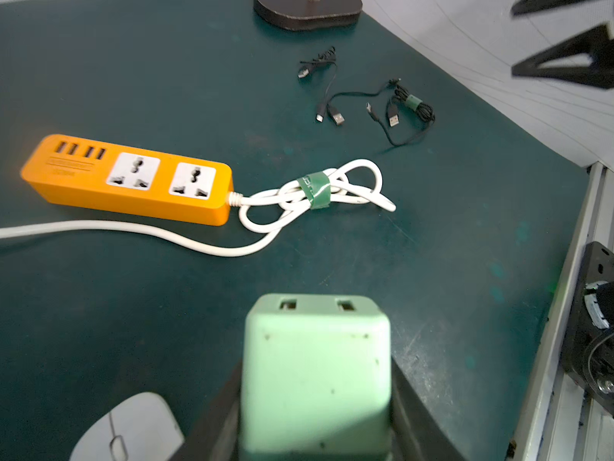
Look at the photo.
[request] Judge whether point x=233, y=228 lies more than 50 centimetres away from the camera. Reply YES or NO.
[reply] NO
[request] I want the one farther from the camera, the white wireless mouse @ x=128, y=429 or point x=364, y=150.
[reply] point x=364, y=150
[request] From where this photo was taken, how far away is the mint-green two-port USB charger @ x=316, y=395? Roughly is fine.
[reply] 7 centimetres
